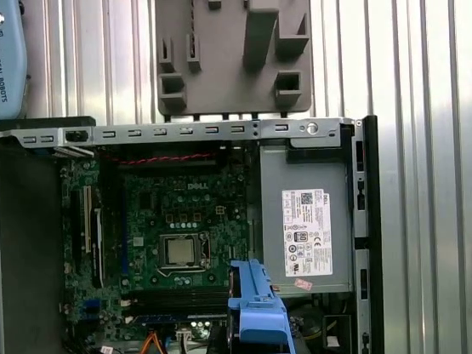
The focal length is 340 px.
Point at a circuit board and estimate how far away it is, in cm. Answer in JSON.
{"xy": [145, 231], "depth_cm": 44.2}
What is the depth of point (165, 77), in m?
0.413
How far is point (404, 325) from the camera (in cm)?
46.0
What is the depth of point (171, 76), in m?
0.413
